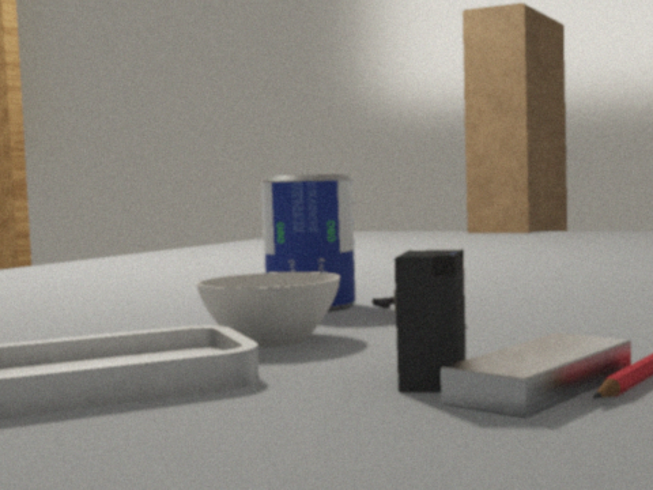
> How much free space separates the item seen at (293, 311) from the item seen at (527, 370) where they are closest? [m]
0.15
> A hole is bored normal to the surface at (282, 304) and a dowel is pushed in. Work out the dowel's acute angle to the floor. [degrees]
23
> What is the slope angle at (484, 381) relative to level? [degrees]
88
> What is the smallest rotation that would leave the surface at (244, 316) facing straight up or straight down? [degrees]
61
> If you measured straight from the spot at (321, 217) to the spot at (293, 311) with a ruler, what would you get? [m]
0.16
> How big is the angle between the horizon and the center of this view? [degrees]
4
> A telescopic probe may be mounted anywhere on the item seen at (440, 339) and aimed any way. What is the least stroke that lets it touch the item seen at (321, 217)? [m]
0.24
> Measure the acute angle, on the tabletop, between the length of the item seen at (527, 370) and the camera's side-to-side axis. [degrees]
46
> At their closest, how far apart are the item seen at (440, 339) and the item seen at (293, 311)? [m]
0.10
